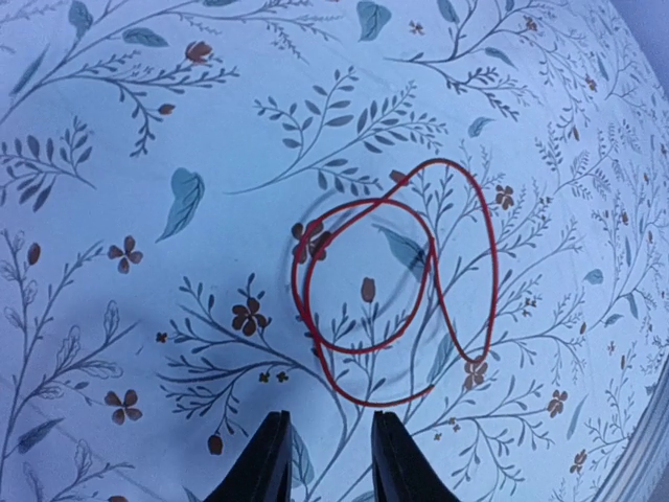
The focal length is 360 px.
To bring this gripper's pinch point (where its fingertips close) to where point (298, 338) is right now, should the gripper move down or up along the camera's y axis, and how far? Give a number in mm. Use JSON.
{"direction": "up", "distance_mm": 18}

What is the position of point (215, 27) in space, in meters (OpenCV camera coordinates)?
(-0.051, -0.097, 0.132)

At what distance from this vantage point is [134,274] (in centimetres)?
11.2

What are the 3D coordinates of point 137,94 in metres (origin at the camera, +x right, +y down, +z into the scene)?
(-0.077, -0.060, 0.119)

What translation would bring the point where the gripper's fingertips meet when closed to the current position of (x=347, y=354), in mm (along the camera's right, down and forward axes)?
(6, -11, 38)

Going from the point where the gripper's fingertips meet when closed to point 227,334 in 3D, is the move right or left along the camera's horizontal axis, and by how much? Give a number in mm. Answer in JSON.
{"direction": "left", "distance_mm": 37}

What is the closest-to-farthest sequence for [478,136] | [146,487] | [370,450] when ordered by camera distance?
1. [146,487]
2. [370,450]
3. [478,136]

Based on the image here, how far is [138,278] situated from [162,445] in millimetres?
61

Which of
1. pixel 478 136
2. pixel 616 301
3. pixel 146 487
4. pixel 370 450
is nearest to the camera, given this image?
pixel 146 487

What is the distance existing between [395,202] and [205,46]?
0.106 meters

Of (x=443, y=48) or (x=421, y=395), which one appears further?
(x=443, y=48)

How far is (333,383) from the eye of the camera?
12.8cm

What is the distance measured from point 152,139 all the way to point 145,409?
9.9cm

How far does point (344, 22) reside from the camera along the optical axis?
0.152 m

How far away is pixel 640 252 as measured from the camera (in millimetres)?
214

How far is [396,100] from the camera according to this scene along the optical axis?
0.154 meters

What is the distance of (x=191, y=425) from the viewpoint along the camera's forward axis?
0.361 ft

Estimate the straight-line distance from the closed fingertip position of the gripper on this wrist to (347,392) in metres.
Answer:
0.036

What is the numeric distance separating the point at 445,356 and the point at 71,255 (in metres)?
0.154

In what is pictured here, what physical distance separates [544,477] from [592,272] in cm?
13.1

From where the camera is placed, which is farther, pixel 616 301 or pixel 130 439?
pixel 616 301

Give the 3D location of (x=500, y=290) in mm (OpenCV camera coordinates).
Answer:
(81, 21, 158)

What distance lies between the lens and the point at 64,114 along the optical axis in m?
0.108

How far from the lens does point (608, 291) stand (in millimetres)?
190

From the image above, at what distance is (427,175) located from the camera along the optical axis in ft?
0.501

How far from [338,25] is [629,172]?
0.263 meters

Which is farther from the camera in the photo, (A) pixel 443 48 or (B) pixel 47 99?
(A) pixel 443 48
